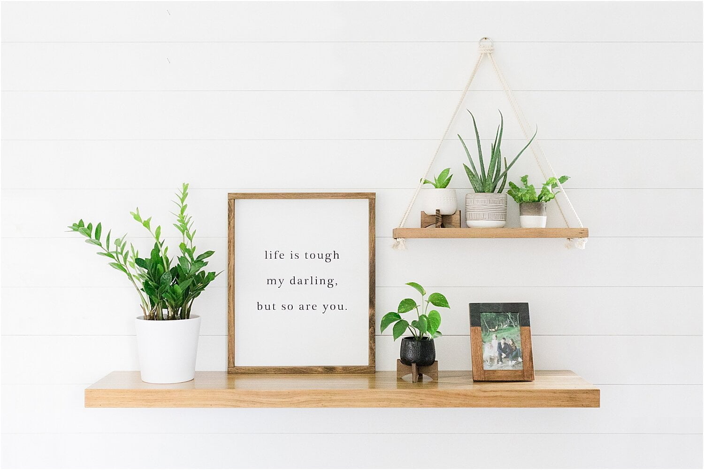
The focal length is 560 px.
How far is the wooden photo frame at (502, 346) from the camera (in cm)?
122.9
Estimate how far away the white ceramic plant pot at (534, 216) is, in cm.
122.7
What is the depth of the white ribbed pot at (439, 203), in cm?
123.1
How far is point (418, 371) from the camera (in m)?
1.213
